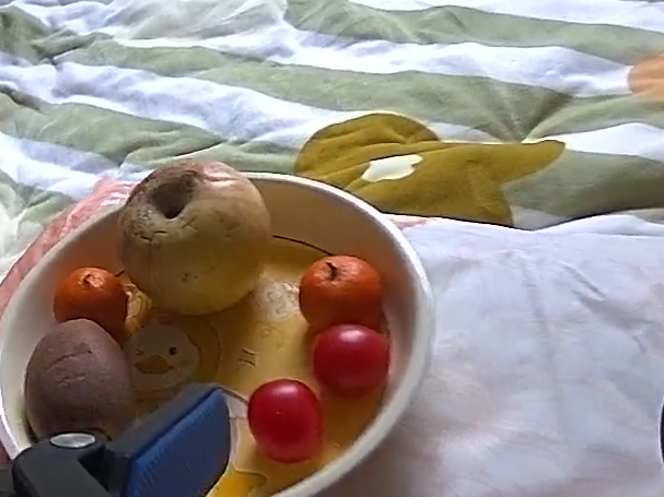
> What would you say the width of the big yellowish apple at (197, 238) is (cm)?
Approximately 6.8cm.
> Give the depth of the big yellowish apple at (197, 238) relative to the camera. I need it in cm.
Approximately 34.1cm.
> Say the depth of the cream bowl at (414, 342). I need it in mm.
Approximately 329mm.
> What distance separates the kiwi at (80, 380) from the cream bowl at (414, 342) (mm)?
Approximately 140mm.
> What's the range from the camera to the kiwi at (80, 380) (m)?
Approximately 0.307m.
